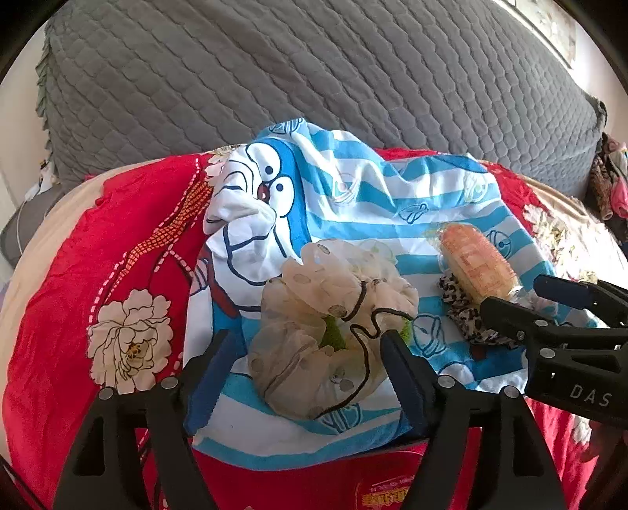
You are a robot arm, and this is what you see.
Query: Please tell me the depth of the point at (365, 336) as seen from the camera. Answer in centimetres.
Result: 11.0 cm
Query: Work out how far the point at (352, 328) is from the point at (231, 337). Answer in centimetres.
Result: 5.6 cm
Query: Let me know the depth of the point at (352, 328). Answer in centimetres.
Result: 11.2 cm
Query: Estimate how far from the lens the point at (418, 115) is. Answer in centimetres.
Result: 39.8 cm
